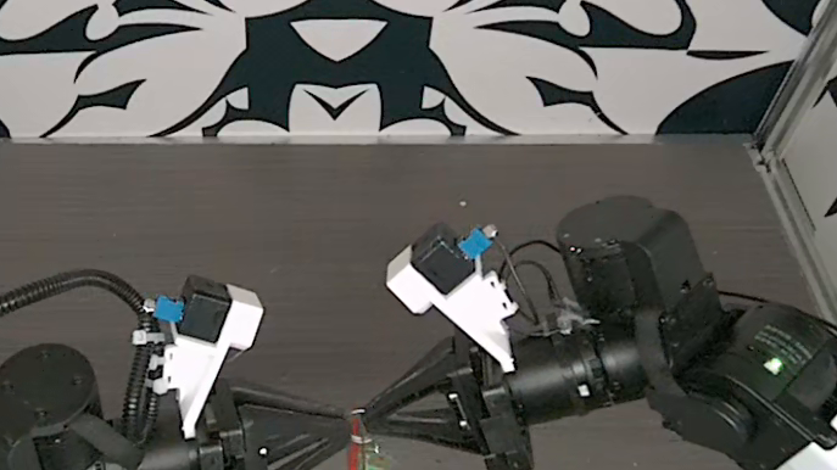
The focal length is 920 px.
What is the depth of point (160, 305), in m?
0.553
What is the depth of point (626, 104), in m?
1.236
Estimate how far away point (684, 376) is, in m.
0.514
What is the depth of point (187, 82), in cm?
120.0
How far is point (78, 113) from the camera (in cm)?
123.9
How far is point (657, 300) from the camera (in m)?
0.503
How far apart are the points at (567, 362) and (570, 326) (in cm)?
2.4
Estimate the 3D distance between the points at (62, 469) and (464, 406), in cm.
24.1
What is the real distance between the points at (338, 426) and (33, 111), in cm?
80.7
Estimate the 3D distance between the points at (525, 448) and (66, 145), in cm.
87.7
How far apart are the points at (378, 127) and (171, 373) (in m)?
0.761
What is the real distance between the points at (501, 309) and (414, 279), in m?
0.058
